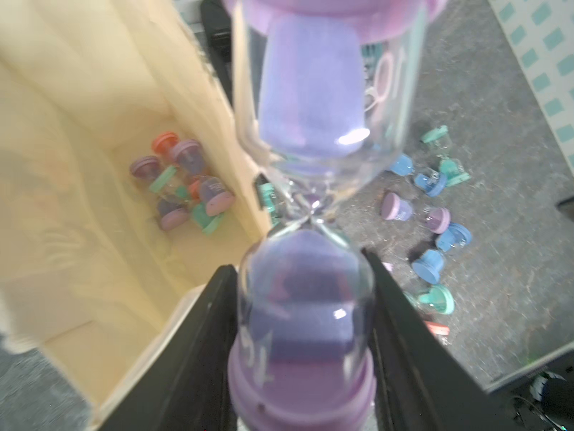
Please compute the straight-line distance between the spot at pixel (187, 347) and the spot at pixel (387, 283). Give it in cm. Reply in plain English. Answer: About 6.0 centimetres apart.
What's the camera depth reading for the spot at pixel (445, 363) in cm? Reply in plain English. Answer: About 5.6 centimetres.
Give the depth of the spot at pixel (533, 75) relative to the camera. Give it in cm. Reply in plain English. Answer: The camera is 50.2 centimetres from the spot at pixel (533, 75).
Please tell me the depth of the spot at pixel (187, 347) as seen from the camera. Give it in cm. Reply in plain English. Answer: I'd say 6.2 centimetres.
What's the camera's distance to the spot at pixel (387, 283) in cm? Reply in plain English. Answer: The spot at pixel (387, 283) sits about 7.7 centimetres away.
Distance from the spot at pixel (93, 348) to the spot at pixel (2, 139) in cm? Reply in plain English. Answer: Roughly 15.8 centimetres in a straight line.
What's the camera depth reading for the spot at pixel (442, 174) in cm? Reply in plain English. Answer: It's about 43.7 centimetres away.
